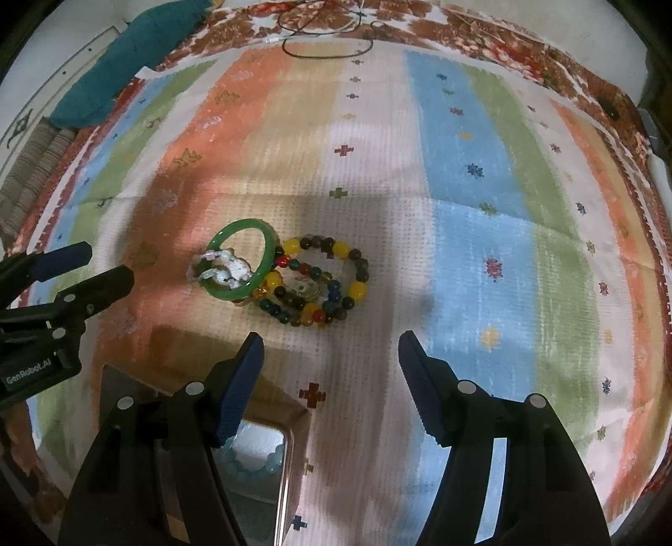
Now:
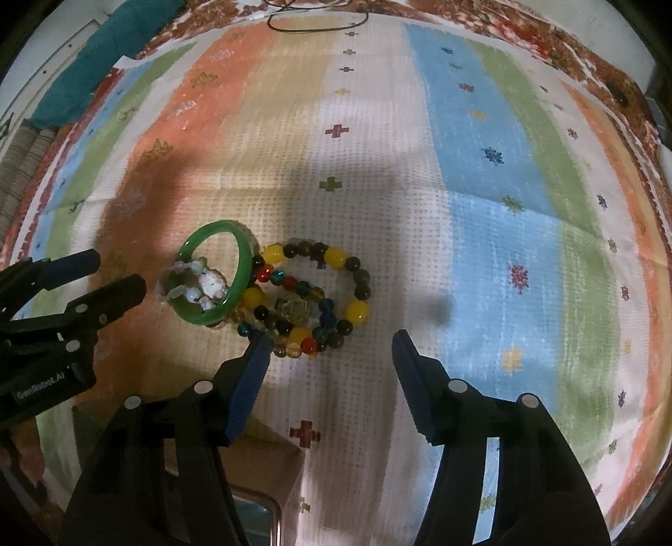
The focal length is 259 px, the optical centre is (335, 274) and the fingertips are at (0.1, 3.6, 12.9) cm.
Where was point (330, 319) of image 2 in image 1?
[336, 296]
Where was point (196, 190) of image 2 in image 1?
[224, 193]
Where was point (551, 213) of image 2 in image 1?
[526, 217]
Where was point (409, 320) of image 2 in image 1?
[399, 298]
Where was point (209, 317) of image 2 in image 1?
[235, 294]
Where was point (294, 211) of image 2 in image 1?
[309, 213]
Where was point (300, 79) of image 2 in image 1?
[313, 103]
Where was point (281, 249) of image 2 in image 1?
[298, 242]
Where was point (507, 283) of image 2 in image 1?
[483, 273]
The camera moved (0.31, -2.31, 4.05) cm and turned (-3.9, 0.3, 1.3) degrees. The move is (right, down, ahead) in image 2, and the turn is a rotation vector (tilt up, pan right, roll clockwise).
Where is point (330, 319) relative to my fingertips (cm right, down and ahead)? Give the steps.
Match in image 1: (336, 296)
Lens distortion: small
Corrected for the turn = (336, 296) rotated by (3.9, -0.3, -1.3) degrees = (335, 278)
Parallax in y = 278 - 319 = -41 px
Pixels from centre = 278 - 274 = 4 px
Depth = (focal length × move down - pixels from centre × move ahead) / parallax = (259 × (-2.31) - 4 × 4.05) / (-41) = (-598.29 - 16.2) / (-41) = -614.49 / (-41) = 15.0 cm
Right of the camera = (x - centre x) × depth / focal length = (330 - 335) × 15.0 / 259 = -0.3 cm
Down from the camera = (y - centre y) × depth / focal length = (319 - 274) × 15.0 / 259 = 2.6 cm
Offset = (right, down, depth) - fingertips = (-0.3, 2.6, 15.0) - (0.1, 3.6, 12.9) = (-0.4, -1.0, 2.1) cm
Between the fingers? no
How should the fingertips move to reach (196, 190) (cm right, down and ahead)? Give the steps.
Match in image 1: (224, 193)
Lens distortion: too large to triangulate
Estimated depth ≈ 18.2 cm
Right of the camera ≈ -11.3 cm
Down from the camera ≈ -6.9 cm
Offset = (right, down, depth) - fingertips = (-11.3, -6.9, 18.2) - (0.1, 3.6, 12.9) = (-11.4, -10.5, 5.3) cm
Between the fingers? no
